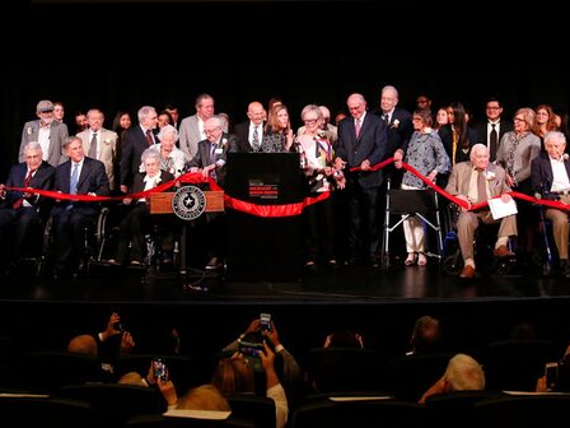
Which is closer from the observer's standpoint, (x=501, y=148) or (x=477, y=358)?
(x=477, y=358)

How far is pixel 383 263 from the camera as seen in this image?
9.61m

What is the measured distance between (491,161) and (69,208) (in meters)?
4.45

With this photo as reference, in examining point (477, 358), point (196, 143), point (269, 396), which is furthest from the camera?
point (196, 143)

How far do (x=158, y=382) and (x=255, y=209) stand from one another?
12.4 ft

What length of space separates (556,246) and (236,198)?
9.98 feet

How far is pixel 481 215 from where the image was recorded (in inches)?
362

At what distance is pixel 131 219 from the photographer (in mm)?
9097

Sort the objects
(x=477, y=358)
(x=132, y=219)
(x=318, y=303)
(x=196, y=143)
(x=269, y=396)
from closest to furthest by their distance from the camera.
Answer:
(x=269, y=396), (x=477, y=358), (x=318, y=303), (x=132, y=219), (x=196, y=143)

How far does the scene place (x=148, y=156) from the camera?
925 centimetres

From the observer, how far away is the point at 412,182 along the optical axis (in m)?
9.76

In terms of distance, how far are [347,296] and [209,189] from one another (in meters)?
1.83

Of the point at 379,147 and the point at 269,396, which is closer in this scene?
the point at 269,396

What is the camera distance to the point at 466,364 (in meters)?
4.49

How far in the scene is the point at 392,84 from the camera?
12467 millimetres

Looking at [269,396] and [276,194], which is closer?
[269,396]

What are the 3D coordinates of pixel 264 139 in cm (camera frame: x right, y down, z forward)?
(-21, -73, 975)

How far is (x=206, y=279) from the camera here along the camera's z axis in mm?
8810

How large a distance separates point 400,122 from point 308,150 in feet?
4.17

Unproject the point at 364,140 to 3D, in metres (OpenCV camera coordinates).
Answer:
(0.80, -0.74, 10.01)

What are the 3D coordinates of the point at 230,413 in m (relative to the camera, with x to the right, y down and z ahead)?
(-0.22, 0.80, 3.99)

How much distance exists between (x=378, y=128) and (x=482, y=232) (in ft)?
5.02

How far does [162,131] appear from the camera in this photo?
948 centimetres
